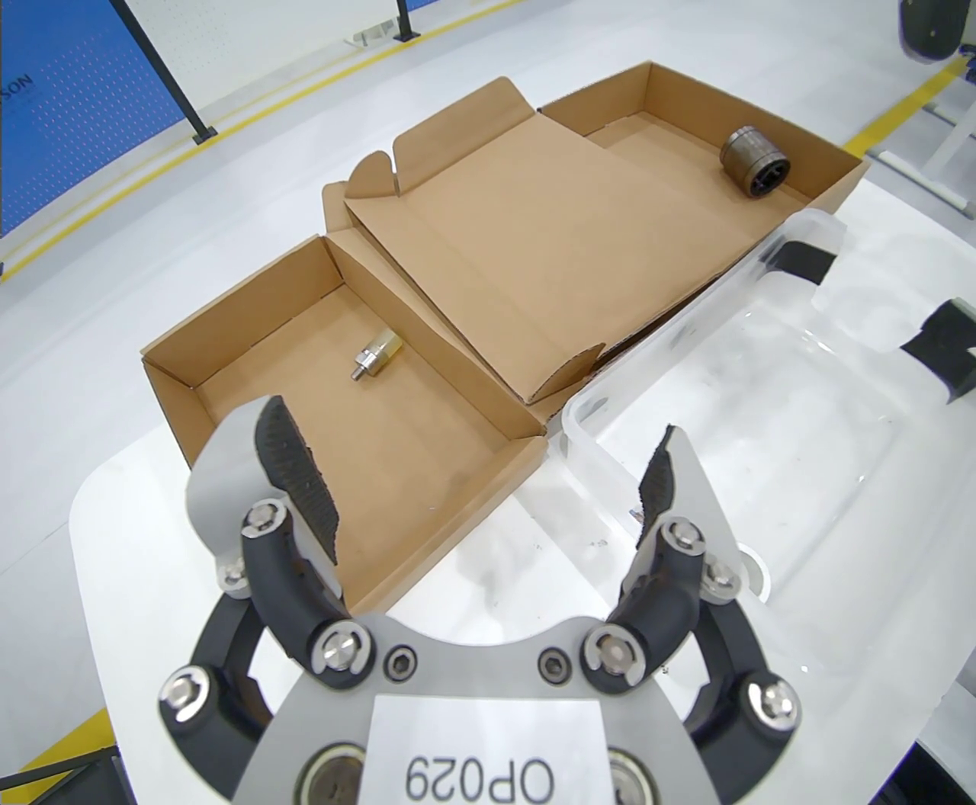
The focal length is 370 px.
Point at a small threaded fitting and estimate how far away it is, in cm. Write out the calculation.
Pixel: (377, 356)
Edge pixels: (352, 379), (397, 334)
Span in pixels = sqrt((397 - 352)^2 + (379 - 334)^2) = 64 px
Actual span ≈ 6.2 cm
Depth = focal length * actual span / span in pixels = 370 * 6.2 / 64 = 35.8 cm
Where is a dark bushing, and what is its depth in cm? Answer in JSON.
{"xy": [756, 162], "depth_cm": 39.6}
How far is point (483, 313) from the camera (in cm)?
31.4
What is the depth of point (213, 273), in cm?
149.7
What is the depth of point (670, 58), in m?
1.832
